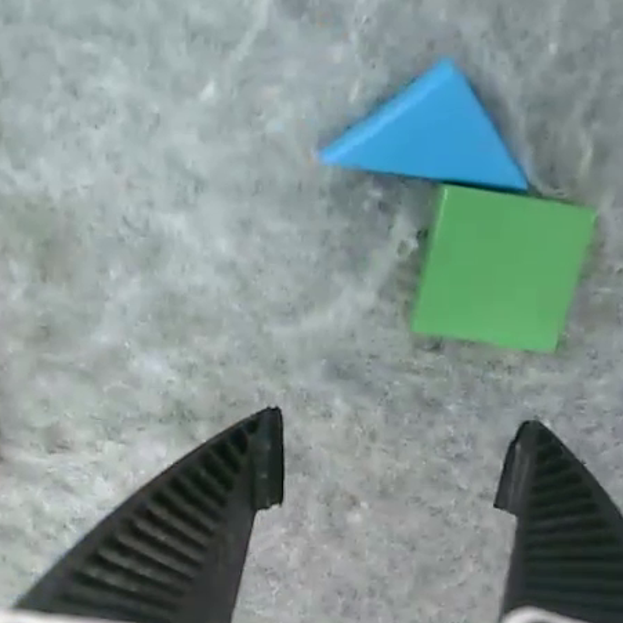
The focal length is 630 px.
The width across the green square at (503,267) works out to 4 cm.
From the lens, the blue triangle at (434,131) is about 14 cm away.
